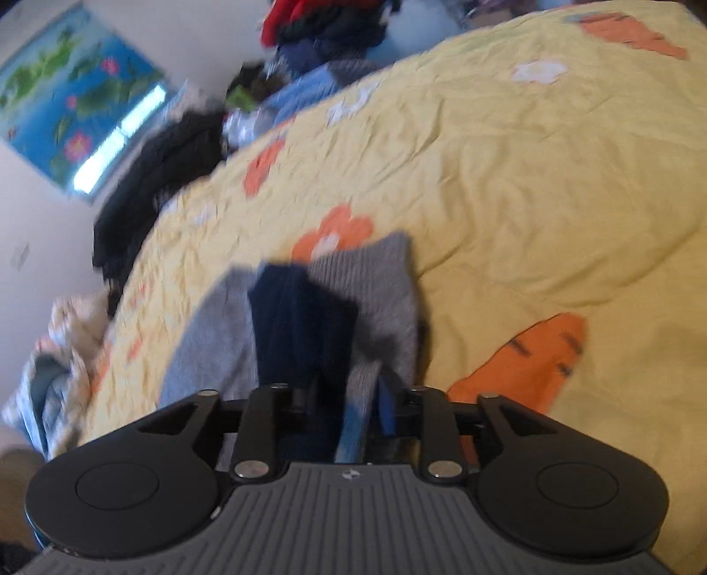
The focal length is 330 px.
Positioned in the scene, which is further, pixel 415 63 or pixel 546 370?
pixel 415 63

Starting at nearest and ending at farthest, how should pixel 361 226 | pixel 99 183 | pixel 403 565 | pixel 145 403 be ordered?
pixel 403 565, pixel 361 226, pixel 145 403, pixel 99 183

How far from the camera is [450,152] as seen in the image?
0.812 feet

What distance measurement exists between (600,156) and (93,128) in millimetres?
2654

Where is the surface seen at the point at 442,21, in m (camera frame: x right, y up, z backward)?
(0.436, 1.277, -1.085)

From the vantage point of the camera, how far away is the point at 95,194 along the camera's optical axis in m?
1.683

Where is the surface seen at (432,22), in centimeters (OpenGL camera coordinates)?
(38.5, 126.6, -109.6)

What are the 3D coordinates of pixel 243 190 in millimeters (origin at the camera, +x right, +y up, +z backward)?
(-176, 176, -512)

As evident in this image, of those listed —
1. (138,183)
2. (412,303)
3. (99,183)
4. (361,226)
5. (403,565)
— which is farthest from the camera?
(99,183)

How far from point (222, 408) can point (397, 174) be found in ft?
0.823

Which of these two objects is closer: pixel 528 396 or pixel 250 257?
pixel 528 396

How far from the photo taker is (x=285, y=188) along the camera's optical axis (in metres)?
0.413

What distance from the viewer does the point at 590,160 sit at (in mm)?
159

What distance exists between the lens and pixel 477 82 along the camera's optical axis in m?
0.278

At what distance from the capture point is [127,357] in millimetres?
499

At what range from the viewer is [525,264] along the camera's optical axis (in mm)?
161

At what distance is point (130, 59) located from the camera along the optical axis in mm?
1620

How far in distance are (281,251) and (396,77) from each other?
31.6cm

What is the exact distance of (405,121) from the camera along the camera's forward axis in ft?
1.042

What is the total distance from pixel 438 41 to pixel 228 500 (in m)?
1.694

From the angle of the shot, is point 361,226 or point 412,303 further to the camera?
point 361,226

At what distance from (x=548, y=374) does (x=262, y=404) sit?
11.9 centimetres

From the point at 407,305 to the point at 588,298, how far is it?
0.100 meters
